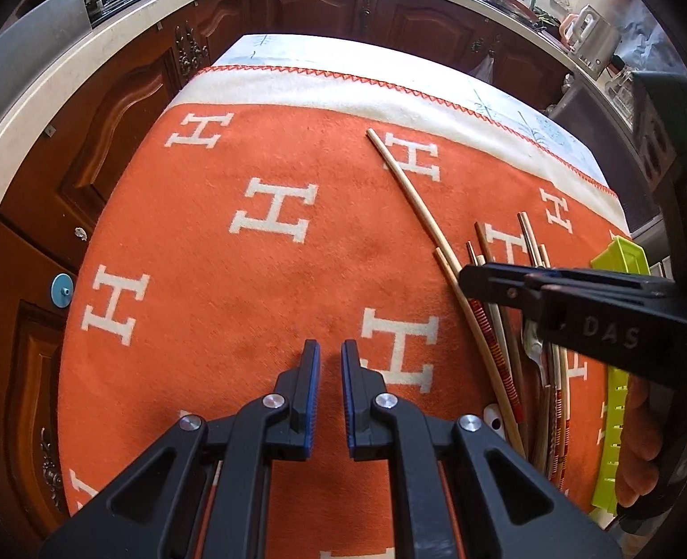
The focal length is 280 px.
Pixel (271, 152) sits deeper in the scene than pixel (147, 241), by four centimetres.
The 3D distance between pixel (147, 241) and the orange blanket near (259, 269) comes to eight centimetres.
The distance between the lens and the orange blanket near (259, 269) is fifteen centimetres.
The z-distance from the camera to pixel (357, 466) is twelve centimetres.
The distance from pixel (332, 369) to pixel (233, 250) is nine centimetres.
Behind pixel (233, 250), at a greater camera distance, sits pixel (324, 122), by five centimetres.
